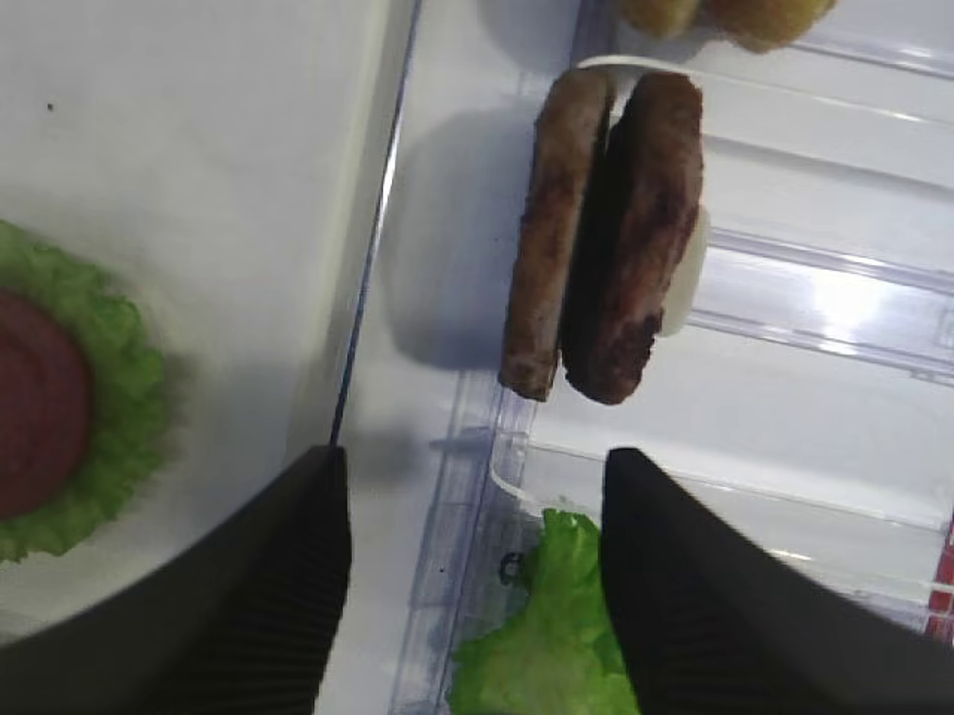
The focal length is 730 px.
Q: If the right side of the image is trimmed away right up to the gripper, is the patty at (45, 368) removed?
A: no
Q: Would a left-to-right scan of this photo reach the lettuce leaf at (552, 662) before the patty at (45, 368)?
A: no
